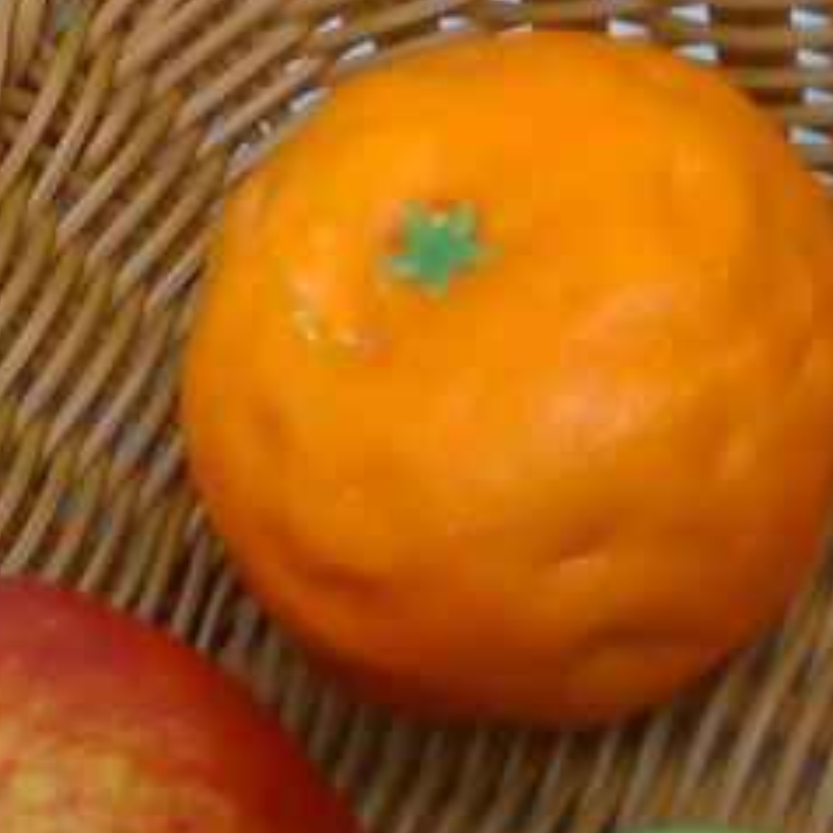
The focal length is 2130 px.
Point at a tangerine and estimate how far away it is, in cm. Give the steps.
Pixel: (540, 369)
Endpoints: (455, 716), (608, 40)
Size in pixels = sqrt((608 - 455)**2 + (716 - 40)**2) = 693 px
Physical size ~ 6.4 cm
Depth = focal length * physical size / size in pixels = 2130 * 6.4 / 693 = 19.7 cm
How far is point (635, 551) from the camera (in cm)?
18.4
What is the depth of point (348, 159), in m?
0.198
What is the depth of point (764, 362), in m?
0.183
